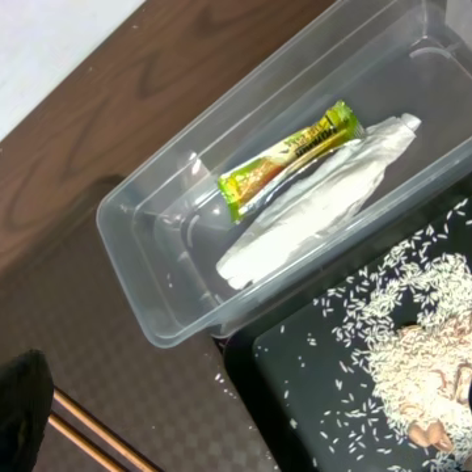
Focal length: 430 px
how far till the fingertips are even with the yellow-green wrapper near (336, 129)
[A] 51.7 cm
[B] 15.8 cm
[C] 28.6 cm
C
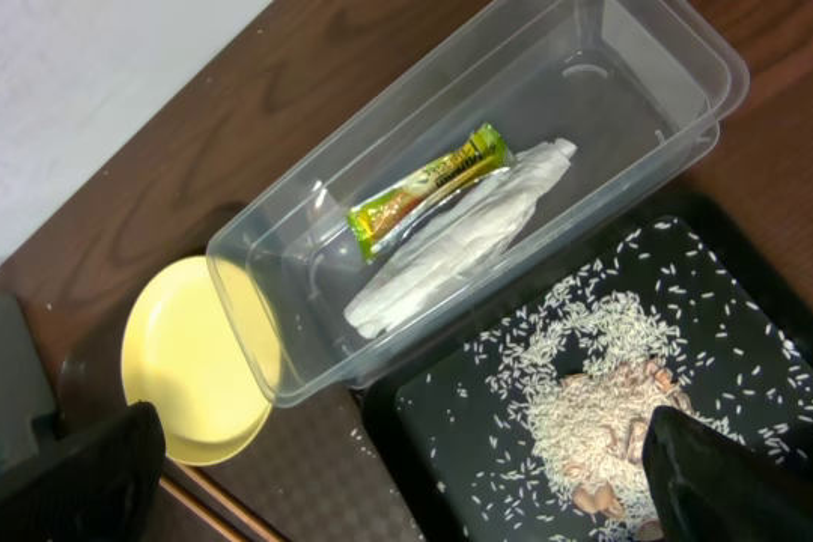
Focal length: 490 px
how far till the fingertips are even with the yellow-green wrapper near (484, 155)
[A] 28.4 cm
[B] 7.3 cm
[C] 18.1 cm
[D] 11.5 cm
A
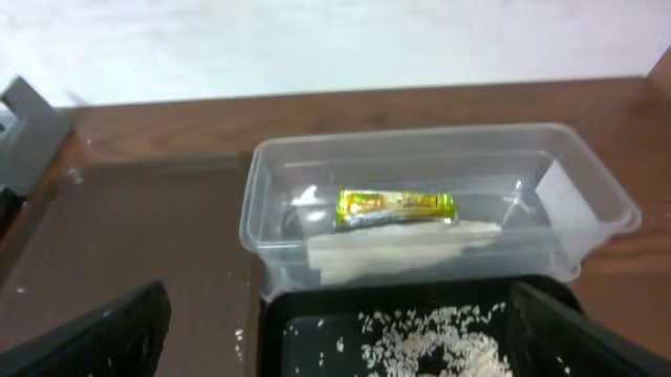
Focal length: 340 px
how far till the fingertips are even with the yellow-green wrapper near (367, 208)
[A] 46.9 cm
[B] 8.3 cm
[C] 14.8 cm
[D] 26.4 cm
D
